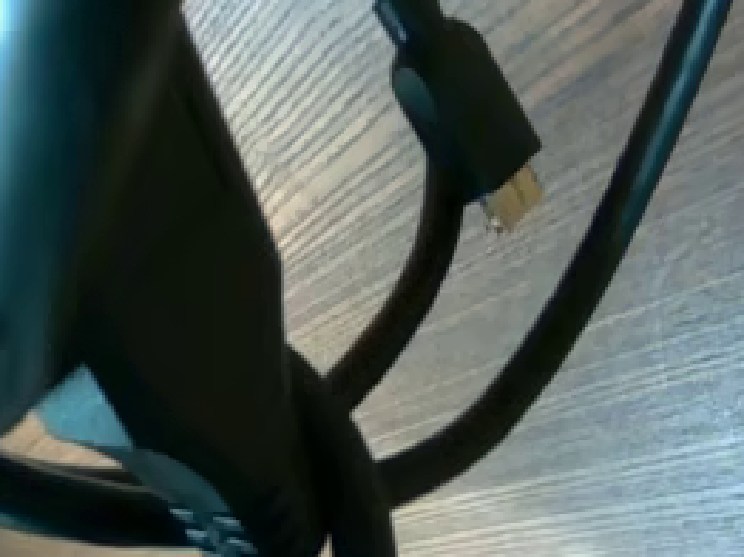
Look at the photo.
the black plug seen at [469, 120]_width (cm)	1.3
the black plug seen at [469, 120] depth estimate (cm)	11.9
